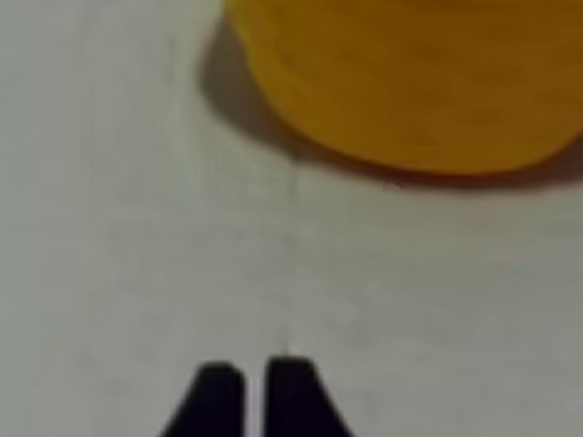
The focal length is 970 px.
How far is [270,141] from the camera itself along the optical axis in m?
0.368

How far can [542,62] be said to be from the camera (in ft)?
0.996

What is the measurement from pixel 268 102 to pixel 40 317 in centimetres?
12.8

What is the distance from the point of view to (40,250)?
1.094 feet

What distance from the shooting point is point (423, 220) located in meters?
0.343

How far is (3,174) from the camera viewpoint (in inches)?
14.18

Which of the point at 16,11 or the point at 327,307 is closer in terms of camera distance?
the point at 327,307

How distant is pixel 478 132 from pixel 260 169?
8.3 cm

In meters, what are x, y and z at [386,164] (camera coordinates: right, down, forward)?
(0.036, -0.020, 0.359)

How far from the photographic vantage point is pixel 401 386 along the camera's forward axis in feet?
0.979

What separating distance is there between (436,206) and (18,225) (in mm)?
152

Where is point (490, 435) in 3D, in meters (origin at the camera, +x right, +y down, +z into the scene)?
(0.061, 0.067, 0.285)

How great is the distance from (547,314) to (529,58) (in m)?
0.086

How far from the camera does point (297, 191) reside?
13.85 inches

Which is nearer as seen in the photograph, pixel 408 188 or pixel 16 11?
pixel 408 188

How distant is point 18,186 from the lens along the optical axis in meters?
0.356

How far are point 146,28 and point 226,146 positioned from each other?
8.5 centimetres

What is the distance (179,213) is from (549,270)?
133mm

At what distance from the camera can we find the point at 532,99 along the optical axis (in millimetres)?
319

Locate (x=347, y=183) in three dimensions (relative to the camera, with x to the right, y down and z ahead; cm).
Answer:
(2.0, -1.3, 35.4)
